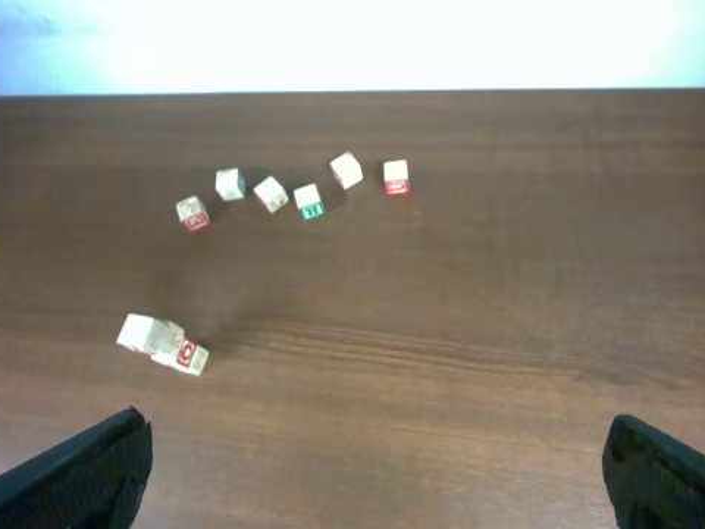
The distance between the lens and the spot at pixel (623, 199) is 0.582 meters.
Comparing the spot at pixel (266, 52) and the spot at pixel (511, 325), the smaller distance from the camera belongs to the spot at pixel (511, 325).
In camera coordinates, the spot at pixel (175, 372) has a depth of 0.574 meters.
The spot at pixel (193, 397) sits 0.555 meters from the camera.
The spot at pixel (232, 184) sits 0.656 meters from the camera.
The camera depth at the spot at pixel (649, 91) is 0.654 meters.
